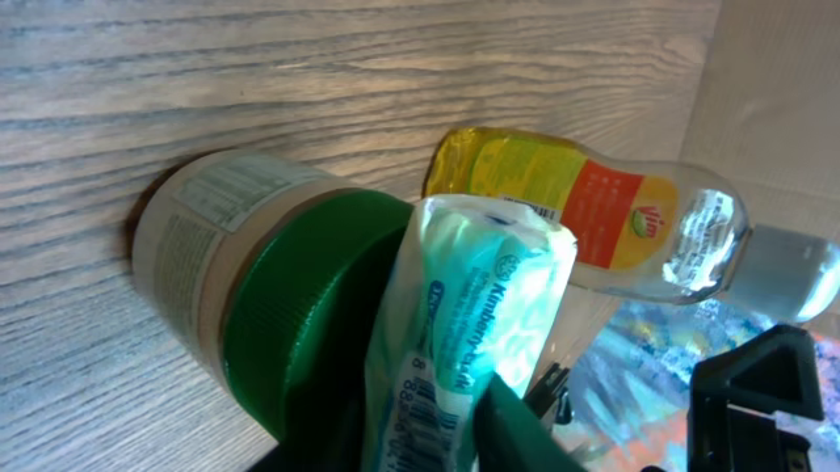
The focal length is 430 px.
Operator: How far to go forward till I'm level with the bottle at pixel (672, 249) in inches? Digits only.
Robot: 2.7
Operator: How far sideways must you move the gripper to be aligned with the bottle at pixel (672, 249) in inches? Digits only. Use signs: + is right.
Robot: +3.7
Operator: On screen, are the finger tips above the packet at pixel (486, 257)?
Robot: no
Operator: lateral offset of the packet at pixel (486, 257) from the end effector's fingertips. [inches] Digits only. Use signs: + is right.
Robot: +0.5
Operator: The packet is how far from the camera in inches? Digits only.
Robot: 2.9
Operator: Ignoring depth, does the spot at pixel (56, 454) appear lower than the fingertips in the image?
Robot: yes
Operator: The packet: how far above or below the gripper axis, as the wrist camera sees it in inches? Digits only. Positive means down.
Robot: -1.4
